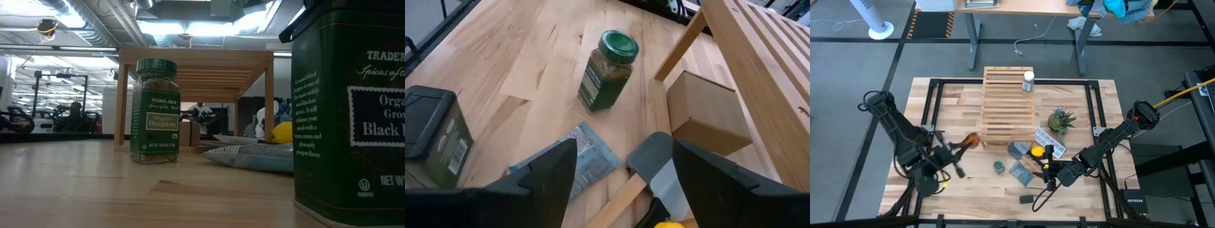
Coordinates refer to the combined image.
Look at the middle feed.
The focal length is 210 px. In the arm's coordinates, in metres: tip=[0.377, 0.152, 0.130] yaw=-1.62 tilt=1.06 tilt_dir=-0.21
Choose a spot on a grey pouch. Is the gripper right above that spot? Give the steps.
Grey pouch: pixel (588, 158)
Going straight down, the gripper lands at: (579, 211)
Gap right in the picture: about 0.002 m
Gap up in the picture: about 0.051 m
Picture right, in the arm's axes = (cos(yaw), sin(yaw)) = (cos(-1.62), sin(-1.62)) = (-0.049, -0.999)
Picture up, in the arm's axes = (-sin(yaw), cos(yaw)) = (0.999, -0.049)
Move = gap right * picture right + gap up * picture up = 0.002 * (-0.049, -0.999) + 0.051 * (0.999, -0.049) = (0.051, -0.004) m
New position = tip + move = (0.377, 0.152) + (0.051, -0.004) = (0.428, 0.148) m
Length of the move = sqrt(0.051^2 + (-0.004)^2) = 0.051 m
Lined up (within 0.02 m)? 0.051 >= 0.02, so no
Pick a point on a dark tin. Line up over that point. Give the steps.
Dark tin: pixel (433, 137)
Going straight down, the gripper lands at: (579, 211)
Gap right in the picture: about -0.117 m
Gap up in the picture: about 0.020 m
Picture right, in the arm's axes = (cos(yaw), sin(yaw)) = (cos(-1.62), sin(-1.62)) = (-0.049, -0.999)
Picture up, in the arm's axes = (-sin(yaw), cos(yaw)) = (0.999, -0.049)
Move = gap right * picture right + gap up * picture up = -0.117 * (-0.049, -0.999) + 0.020 * (0.999, -0.049) = (0.026, 0.116) m
New position = tip + move = (0.377, 0.152) + (0.026, 0.116) = (0.403, 0.268) m
Length of the move = sqrt(0.026^2 + 0.116^2) = 0.119 m
Lined up before moving (within 0.02 m)? 0.119 >= 0.02, so no
